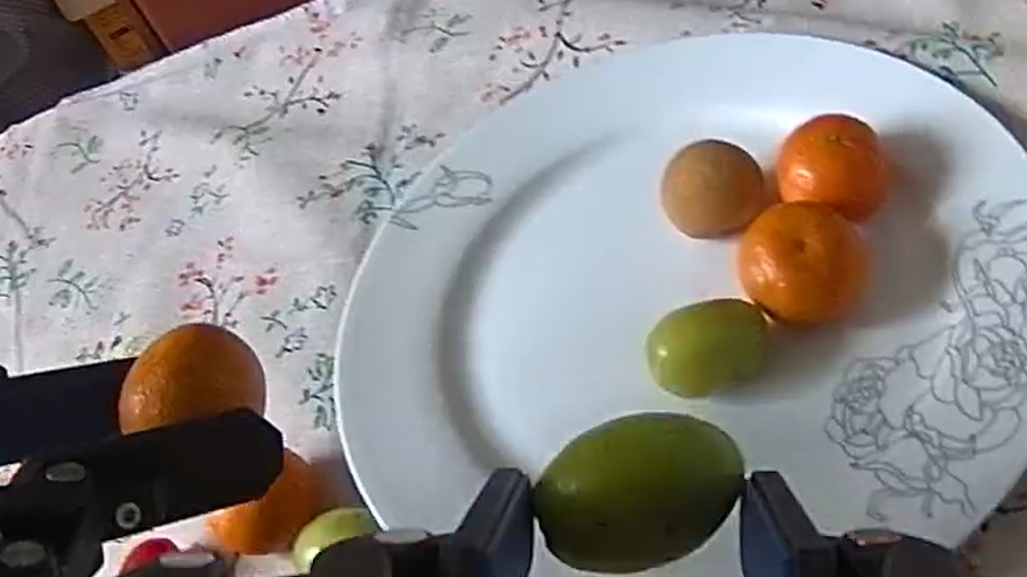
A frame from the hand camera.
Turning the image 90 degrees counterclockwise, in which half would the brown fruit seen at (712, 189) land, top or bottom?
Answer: top
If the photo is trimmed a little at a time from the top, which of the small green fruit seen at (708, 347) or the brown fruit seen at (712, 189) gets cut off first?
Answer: the brown fruit
